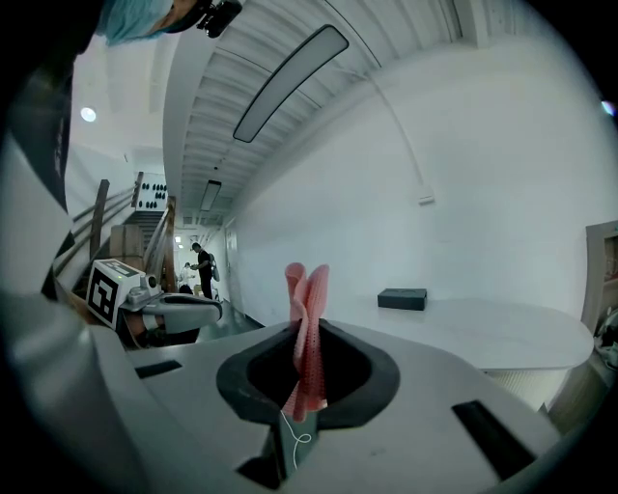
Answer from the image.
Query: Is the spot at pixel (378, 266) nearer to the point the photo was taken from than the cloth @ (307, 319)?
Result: no
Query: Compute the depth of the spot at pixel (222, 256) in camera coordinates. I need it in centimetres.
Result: about 378.1 cm
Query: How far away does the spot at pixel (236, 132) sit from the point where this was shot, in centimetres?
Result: about 104.6 cm
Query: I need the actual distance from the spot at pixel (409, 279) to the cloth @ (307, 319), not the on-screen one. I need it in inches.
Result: about 34.2 in
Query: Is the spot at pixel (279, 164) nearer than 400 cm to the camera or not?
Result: yes
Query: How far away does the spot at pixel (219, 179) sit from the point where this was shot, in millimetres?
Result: about 2246 mm
